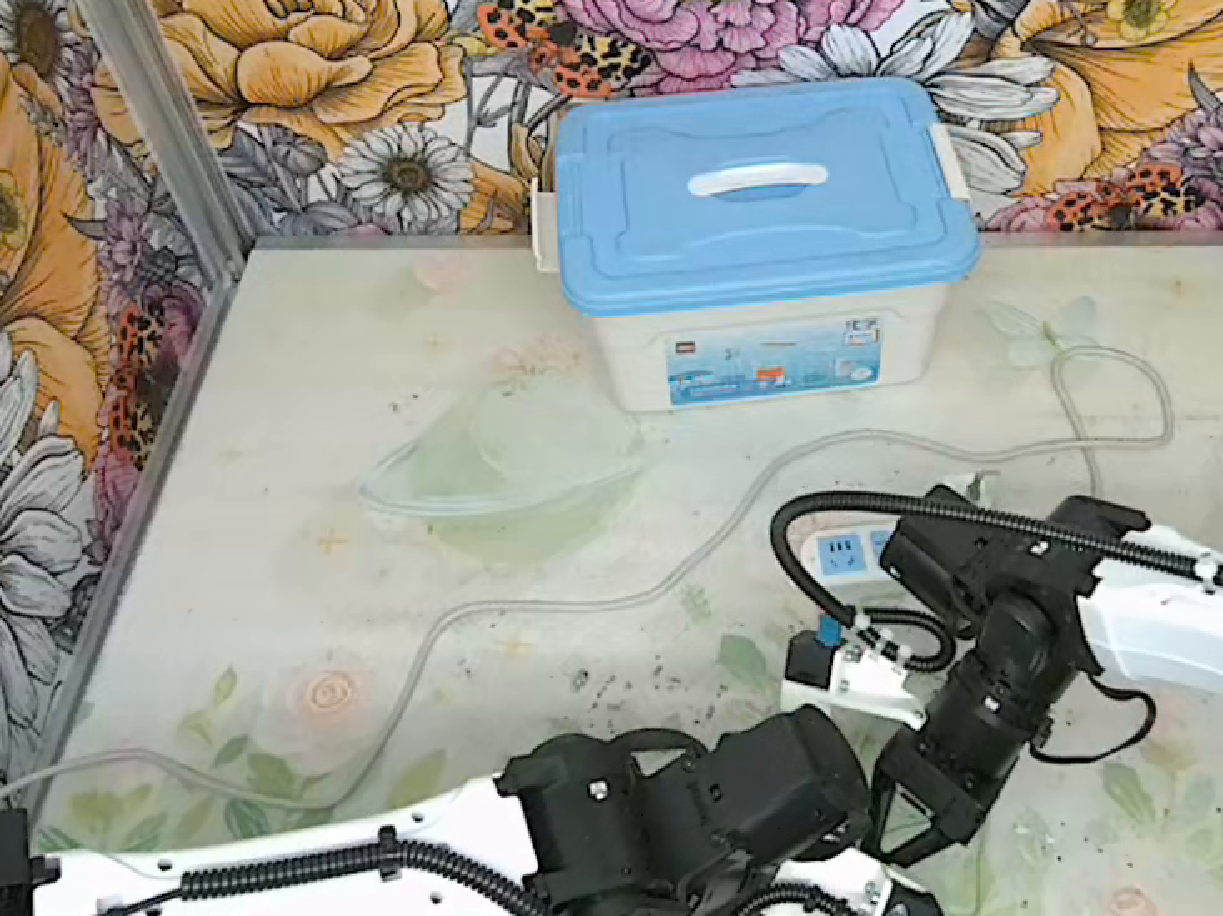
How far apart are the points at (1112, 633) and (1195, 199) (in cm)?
75.8
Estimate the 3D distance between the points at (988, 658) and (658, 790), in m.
0.211
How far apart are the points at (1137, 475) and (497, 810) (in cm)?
68.5
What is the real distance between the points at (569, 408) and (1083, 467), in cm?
44.8
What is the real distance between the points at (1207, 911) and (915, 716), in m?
0.293
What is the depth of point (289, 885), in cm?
47.1
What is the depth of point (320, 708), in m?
0.937
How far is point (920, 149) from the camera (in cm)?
107.4
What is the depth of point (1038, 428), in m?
1.110
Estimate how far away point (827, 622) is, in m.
0.758
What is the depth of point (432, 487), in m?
1.065
